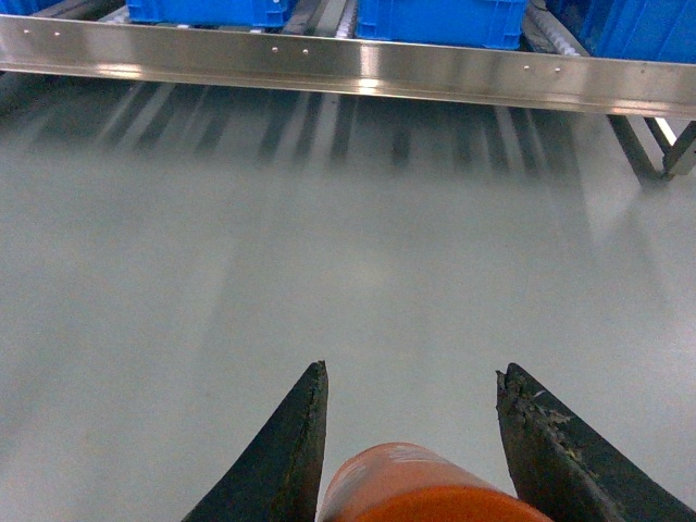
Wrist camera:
* **measured depth of the point at (516, 56):** 78.9 centimetres
* **the point at (508, 382) camera range:** 9.4 centimetres
* **the point at (560, 99) vs the point at (218, 133) closest:** the point at (560, 99)
* **closest between the point at (313, 106) and the point at (317, 66):** the point at (317, 66)
* **lens-to-point at (139, 101) distance:** 132.2 centimetres
* **direct distance the point at (508, 382)–the point at (317, 66):** 85.2 centimetres
